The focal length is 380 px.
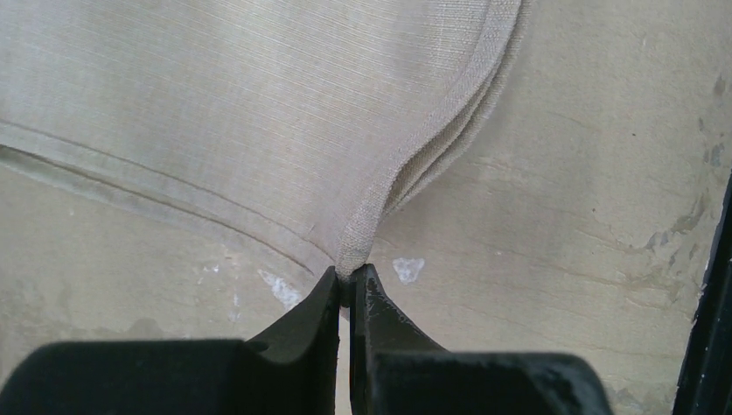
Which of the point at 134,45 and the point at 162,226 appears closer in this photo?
the point at 134,45

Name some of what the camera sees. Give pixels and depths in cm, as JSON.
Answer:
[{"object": "cloth", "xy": [241, 110], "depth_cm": 18.4}]

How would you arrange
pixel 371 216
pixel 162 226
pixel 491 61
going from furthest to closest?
1. pixel 162 226
2. pixel 491 61
3. pixel 371 216

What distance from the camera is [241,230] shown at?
20.0cm

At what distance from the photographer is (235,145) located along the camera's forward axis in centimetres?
18.9

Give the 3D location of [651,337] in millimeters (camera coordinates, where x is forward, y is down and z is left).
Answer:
(228, 81, -178)

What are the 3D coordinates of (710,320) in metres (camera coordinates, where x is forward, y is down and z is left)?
(0.226, 0.070, -0.214)

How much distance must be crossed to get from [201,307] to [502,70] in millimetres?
203

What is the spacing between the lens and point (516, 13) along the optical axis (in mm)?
173

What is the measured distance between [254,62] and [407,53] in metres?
0.074

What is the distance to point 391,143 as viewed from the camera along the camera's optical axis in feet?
0.618

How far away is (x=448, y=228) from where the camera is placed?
0.204 m

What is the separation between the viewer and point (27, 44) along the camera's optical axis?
0.174 m

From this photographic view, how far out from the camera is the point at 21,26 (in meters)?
0.172

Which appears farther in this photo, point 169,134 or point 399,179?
point 169,134

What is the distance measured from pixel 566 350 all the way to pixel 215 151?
0.234m

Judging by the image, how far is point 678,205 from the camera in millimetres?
206

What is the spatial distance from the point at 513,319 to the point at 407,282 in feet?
0.227
